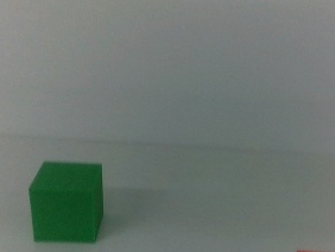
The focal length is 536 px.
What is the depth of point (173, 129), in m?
0.643
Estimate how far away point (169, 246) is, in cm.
44.8
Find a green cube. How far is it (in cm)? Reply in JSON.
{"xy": [66, 204], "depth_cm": 43.7}
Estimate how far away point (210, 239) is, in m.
0.463
